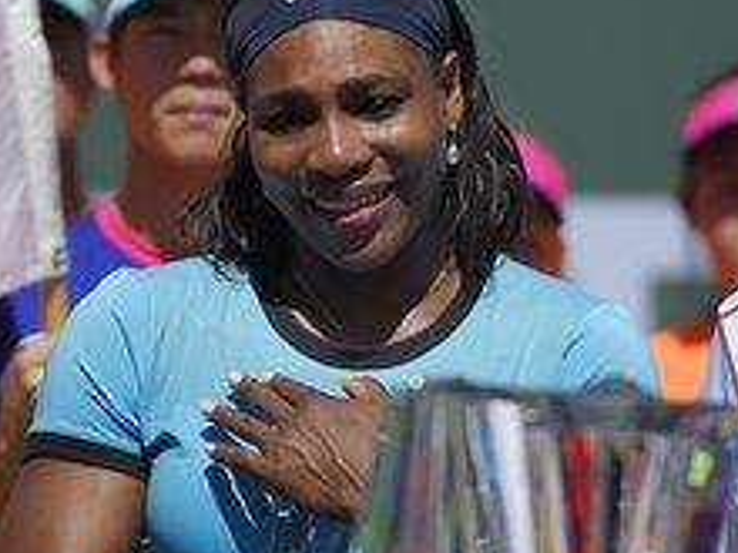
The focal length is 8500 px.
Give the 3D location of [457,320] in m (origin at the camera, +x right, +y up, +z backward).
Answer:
(0.11, -0.05, -10.17)

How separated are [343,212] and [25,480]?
533mm

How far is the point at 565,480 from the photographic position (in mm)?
7984

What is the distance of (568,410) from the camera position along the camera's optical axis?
7930mm

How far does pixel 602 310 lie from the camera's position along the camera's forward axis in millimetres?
10283

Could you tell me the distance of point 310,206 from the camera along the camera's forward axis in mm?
10134

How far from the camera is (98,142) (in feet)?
68.0

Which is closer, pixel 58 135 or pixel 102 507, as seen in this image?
pixel 102 507

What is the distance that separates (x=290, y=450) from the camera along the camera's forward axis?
31.9ft

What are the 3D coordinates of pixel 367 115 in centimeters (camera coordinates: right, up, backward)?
(0, 19, -1013)

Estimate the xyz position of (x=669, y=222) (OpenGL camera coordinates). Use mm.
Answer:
(737, 132, -20866)

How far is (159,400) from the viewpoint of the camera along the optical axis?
10146 millimetres

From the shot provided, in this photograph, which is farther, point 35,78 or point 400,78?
point 35,78

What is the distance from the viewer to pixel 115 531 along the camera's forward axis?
10.1 m

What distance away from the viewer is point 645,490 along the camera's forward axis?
7.95 m

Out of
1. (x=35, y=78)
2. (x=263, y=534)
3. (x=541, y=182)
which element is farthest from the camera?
(x=541, y=182)

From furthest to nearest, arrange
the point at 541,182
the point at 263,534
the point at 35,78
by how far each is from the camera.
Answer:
the point at 541,182, the point at 35,78, the point at 263,534

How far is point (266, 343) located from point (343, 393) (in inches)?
9.1

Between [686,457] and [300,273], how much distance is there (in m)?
2.47

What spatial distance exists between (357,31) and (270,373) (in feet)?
1.42

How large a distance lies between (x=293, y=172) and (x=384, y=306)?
21cm

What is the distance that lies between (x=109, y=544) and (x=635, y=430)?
226cm

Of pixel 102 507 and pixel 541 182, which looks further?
pixel 541 182
